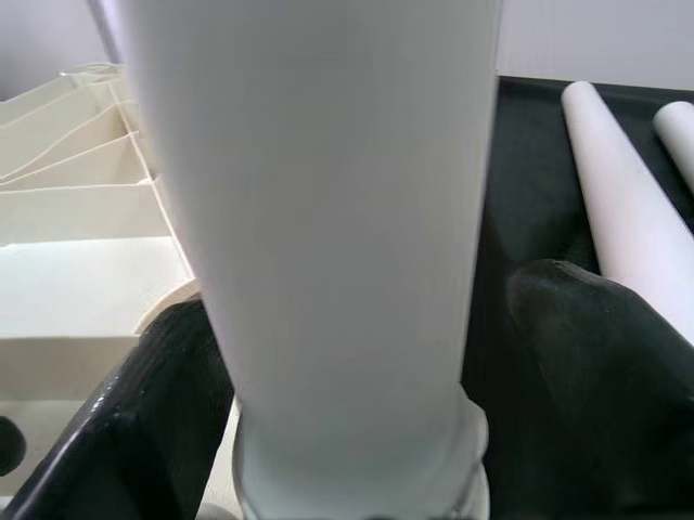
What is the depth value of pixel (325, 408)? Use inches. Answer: ~2.5 inches
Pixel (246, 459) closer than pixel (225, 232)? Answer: no
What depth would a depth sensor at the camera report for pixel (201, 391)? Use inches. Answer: ~2.7 inches
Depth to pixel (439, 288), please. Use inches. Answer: ~2.4 inches
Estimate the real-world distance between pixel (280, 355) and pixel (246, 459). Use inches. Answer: ~1.1 inches
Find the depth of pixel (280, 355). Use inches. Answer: ~2.4 inches
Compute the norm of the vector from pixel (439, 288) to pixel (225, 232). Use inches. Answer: ~1.2 inches
